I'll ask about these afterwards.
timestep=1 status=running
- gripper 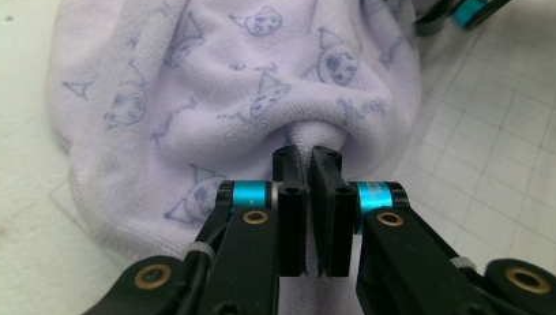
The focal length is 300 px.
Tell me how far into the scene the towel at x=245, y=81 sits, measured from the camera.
12.6 cm

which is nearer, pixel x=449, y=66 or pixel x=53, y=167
pixel x=53, y=167

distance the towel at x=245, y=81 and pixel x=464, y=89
16.5 cm

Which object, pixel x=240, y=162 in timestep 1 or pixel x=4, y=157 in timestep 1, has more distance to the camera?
pixel x=4, y=157 in timestep 1

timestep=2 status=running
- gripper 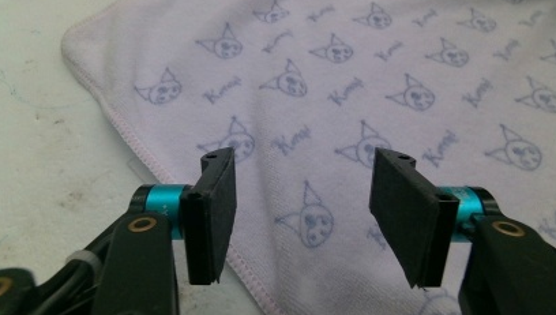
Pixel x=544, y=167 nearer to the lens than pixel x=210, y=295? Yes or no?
no

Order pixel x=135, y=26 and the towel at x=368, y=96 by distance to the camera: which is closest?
the towel at x=368, y=96

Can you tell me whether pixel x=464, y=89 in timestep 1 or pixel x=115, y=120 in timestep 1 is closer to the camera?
pixel x=115, y=120 in timestep 1

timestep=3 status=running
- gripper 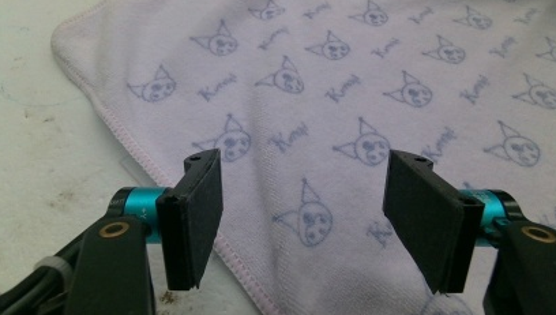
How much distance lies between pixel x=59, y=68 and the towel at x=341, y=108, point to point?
17.9 cm

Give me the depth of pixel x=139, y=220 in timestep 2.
6.9 cm

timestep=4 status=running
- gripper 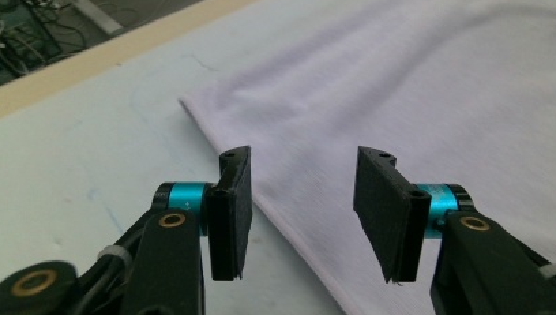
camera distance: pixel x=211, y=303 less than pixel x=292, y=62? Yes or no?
yes

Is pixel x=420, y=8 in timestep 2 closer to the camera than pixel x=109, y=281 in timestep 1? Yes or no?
no

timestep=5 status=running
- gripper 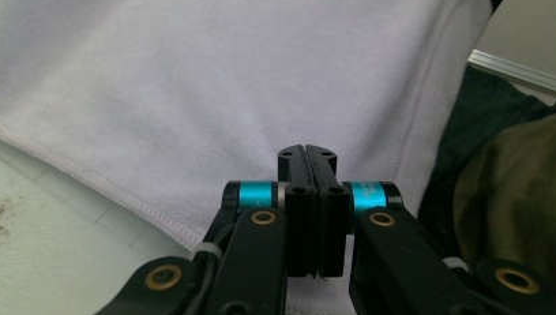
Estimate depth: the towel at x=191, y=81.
18.8 cm

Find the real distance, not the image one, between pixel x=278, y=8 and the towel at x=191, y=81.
8.0 cm

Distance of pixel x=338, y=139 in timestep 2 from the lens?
16.4 cm

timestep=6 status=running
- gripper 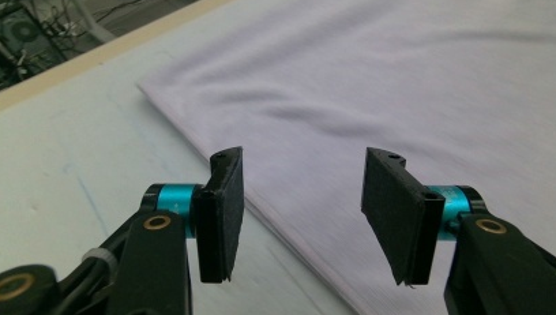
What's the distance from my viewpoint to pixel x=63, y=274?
17.2 cm

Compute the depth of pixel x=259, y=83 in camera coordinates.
26.0 cm

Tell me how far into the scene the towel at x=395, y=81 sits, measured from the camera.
24.6 cm

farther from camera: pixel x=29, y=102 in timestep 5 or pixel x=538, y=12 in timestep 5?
pixel x=538, y=12 in timestep 5

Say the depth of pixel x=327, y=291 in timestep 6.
15.5 cm

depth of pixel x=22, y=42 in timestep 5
19.0 cm

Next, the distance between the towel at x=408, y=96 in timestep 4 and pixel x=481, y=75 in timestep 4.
7.3 cm

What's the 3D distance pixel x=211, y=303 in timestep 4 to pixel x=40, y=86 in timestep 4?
24.3 cm

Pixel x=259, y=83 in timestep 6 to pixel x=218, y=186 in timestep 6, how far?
19.7 cm

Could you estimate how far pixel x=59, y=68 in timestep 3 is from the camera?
18.6 cm

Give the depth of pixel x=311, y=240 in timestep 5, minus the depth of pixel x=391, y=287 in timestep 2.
-3.8 cm

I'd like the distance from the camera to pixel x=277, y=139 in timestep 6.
22.0 cm

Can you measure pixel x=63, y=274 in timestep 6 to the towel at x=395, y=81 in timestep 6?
27.1 cm

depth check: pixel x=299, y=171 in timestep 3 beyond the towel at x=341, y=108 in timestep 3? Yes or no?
no

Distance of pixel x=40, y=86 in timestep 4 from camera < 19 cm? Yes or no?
no

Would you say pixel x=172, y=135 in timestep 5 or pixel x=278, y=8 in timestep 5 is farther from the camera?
pixel x=278, y=8 in timestep 5

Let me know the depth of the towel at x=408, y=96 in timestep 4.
24.0 cm

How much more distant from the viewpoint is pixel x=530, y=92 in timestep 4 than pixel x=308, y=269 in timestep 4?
7.4 cm

